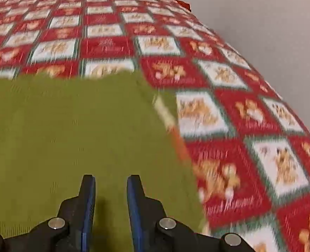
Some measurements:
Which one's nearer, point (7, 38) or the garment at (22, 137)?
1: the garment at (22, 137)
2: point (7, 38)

1

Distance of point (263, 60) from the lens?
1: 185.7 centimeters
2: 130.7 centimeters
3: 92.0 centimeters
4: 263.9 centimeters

2

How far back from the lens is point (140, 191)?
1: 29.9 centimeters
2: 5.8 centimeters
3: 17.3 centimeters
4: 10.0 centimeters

4

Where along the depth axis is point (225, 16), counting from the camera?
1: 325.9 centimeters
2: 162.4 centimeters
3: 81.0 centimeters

2

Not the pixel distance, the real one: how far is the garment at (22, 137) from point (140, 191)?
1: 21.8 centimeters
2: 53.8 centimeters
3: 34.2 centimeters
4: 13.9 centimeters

4

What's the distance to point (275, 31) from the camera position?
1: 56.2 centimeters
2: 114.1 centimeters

2

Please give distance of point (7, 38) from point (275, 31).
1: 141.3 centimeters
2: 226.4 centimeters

1

